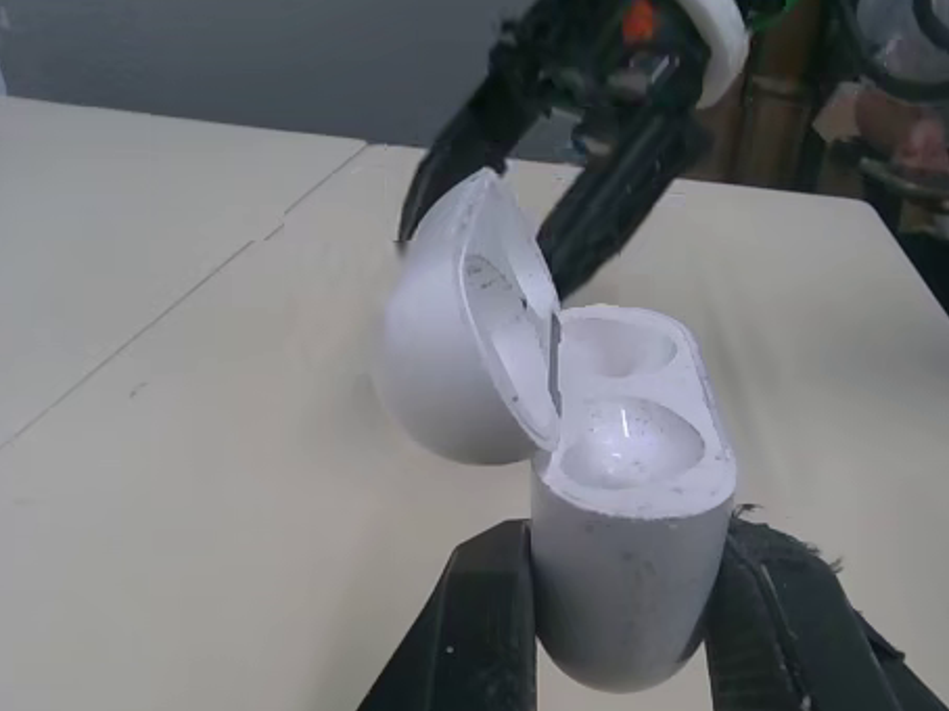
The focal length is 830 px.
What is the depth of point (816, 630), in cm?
6.9
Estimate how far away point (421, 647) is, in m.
0.071
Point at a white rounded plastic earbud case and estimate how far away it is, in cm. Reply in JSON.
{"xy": [494, 375], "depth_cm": 8.0}
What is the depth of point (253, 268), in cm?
42.1
